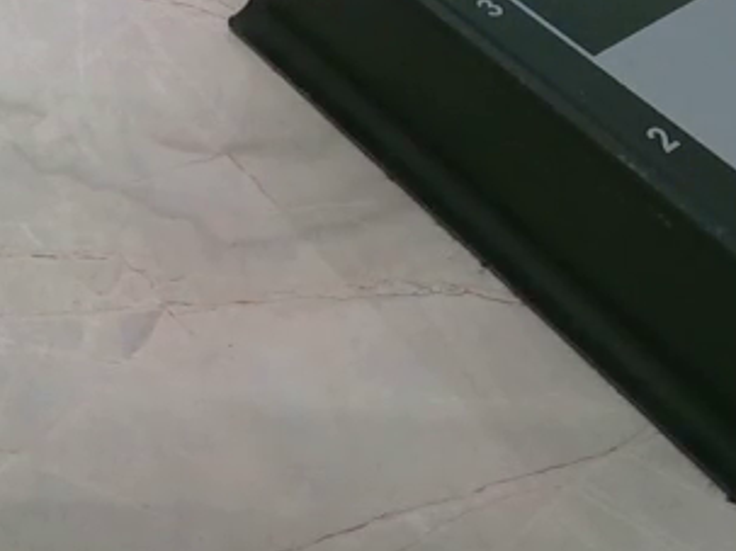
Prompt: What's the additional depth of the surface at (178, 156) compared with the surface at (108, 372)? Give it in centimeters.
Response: 3.3 cm

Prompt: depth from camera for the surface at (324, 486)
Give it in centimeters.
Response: 16.0 cm

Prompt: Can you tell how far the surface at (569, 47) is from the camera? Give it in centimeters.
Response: 17.4 cm

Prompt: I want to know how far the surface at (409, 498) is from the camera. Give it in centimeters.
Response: 16.1 cm

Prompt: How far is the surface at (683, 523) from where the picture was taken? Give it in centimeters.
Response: 16.7 cm

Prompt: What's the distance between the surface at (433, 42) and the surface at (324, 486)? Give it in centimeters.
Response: 8.3 cm

